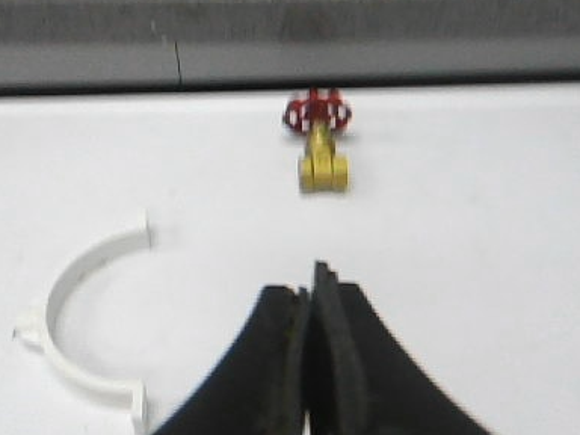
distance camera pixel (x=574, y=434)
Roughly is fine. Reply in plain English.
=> Pixel (x=574, y=434) is at a depth of 16 inches.
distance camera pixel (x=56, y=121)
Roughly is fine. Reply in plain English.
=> Pixel (x=56, y=121) is at a depth of 23 inches.
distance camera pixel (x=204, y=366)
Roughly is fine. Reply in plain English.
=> Pixel (x=204, y=366) is at a depth of 17 inches.
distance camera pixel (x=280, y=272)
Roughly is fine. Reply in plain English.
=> Pixel (x=280, y=272) is at a depth of 19 inches.
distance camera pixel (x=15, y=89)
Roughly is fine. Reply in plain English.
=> Pixel (x=15, y=89) is at a depth of 24 inches.
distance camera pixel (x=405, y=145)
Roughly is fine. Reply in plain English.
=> Pixel (x=405, y=145) is at a depth of 22 inches.
